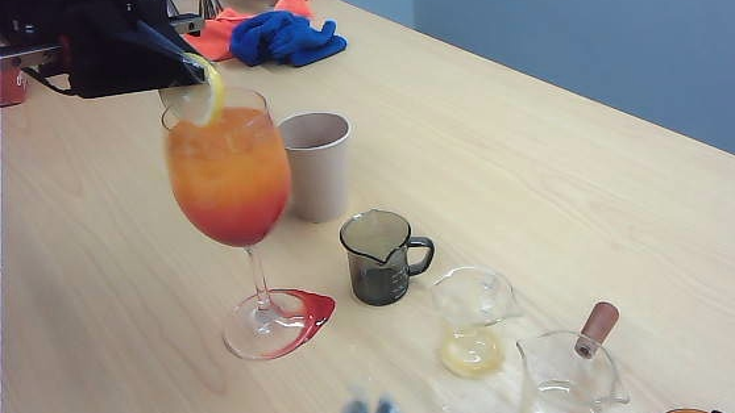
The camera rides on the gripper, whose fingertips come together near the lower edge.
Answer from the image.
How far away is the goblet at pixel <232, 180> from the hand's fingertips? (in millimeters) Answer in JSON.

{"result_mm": 310}

